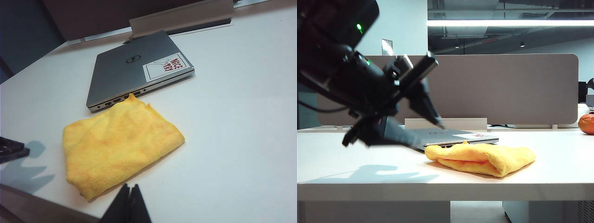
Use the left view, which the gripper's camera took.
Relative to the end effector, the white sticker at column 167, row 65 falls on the right.
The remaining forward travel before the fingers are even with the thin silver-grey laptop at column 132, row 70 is 16.1 in.
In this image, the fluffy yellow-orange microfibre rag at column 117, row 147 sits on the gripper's left.
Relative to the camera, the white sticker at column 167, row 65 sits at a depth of 17.8 in.
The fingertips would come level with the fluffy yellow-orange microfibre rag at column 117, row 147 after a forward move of 6.5 in.
